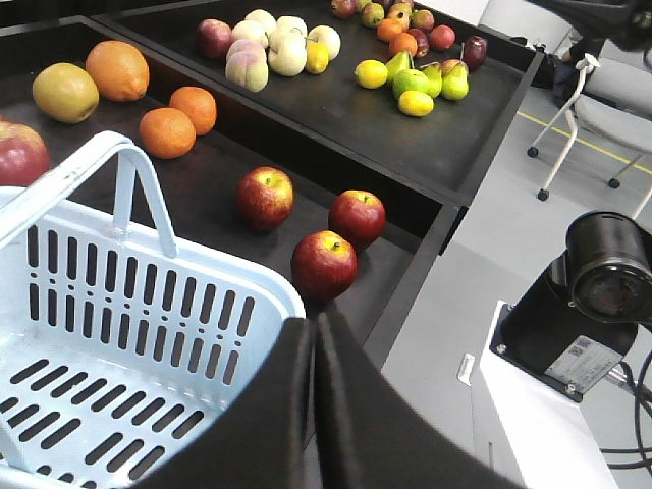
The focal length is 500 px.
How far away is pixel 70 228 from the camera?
15.92 inches

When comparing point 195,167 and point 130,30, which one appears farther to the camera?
point 130,30

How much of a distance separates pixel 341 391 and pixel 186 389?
425 mm

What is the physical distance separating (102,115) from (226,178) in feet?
0.74

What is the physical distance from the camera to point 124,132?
775 millimetres

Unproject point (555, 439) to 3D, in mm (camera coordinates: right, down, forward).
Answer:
(216, 190, 447)

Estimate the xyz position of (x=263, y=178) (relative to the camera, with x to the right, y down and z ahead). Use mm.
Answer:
(-57, -54, 640)

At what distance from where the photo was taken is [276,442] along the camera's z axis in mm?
69

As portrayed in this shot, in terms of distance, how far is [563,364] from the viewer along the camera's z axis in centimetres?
47.5

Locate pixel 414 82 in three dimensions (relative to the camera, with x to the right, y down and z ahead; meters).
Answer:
(0.236, -0.313, 1.143)

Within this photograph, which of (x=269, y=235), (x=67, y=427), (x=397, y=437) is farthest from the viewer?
(x=269, y=235)

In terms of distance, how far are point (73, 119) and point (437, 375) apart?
127.6 centimetres

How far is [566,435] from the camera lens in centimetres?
45.5

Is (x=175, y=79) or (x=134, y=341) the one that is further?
(x=175, y=79)

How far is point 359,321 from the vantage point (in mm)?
605

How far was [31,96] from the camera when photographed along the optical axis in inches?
31.04

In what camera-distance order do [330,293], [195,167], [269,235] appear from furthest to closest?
[195,167], [269,235], [330,293]

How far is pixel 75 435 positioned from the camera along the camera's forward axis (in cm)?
42.7

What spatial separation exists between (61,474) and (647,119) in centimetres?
317.9

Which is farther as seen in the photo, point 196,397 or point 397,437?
point 196,397

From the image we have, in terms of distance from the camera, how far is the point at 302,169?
0.81 meters

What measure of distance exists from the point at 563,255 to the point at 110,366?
433 millimetres

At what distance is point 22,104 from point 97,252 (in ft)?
1.54
